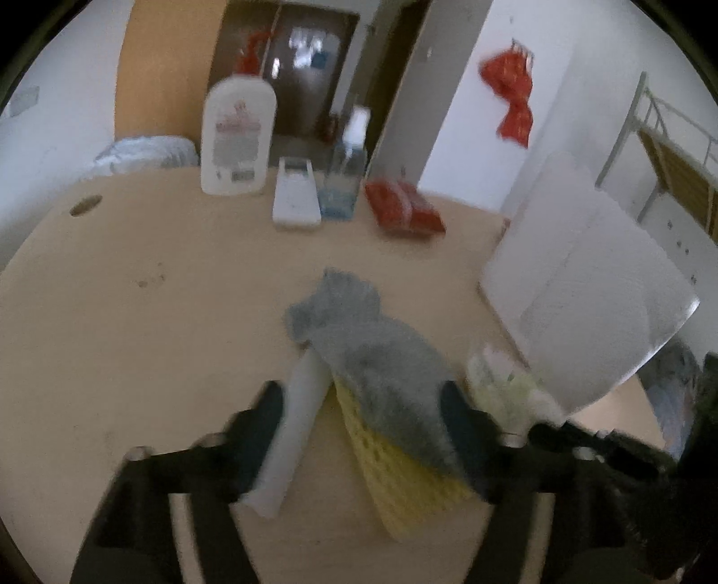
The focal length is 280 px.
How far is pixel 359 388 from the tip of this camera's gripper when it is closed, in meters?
0.012

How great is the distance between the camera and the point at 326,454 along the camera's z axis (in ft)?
0.439

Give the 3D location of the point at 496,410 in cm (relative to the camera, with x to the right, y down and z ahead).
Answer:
(8.5, 6.1, 15.0)

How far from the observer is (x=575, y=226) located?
0.163 m

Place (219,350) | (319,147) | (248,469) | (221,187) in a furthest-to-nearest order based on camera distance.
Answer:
(319,147), (221,187), (219,350), (248,469)

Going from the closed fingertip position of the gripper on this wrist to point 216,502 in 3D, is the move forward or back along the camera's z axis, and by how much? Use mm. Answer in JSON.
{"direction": "back", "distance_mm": 82}

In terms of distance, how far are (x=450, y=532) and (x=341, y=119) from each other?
154.35 inches

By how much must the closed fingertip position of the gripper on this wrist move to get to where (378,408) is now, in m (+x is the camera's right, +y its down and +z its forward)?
(0.009, 0.014, 0.005)

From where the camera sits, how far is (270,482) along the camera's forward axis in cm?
11.2

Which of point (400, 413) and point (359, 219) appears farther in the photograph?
point (359, 219)

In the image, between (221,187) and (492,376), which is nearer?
(492,376)

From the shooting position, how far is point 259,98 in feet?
0.677

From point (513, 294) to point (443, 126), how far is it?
1.462 meters

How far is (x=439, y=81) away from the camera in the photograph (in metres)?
1.174

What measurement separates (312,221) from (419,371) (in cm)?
18.1

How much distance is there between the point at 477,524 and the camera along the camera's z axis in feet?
0.390

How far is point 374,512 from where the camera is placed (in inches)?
4.60

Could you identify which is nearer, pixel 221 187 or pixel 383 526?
pixel 383 526

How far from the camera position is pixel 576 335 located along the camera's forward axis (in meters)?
0.170

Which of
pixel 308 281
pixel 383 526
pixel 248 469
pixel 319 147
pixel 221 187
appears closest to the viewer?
pixel 248 469

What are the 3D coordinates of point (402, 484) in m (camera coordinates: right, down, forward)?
(0.021, 0.086, 0.118)

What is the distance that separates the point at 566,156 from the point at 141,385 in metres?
0.353

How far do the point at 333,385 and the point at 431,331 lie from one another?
9.8 centimetres

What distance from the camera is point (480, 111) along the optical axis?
1.161 meters

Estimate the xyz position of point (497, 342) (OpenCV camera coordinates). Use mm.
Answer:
(127, 28, 234)

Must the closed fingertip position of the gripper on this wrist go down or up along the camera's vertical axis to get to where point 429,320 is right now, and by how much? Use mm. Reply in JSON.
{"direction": "up", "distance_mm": 28}

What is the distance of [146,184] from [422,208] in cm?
37.7
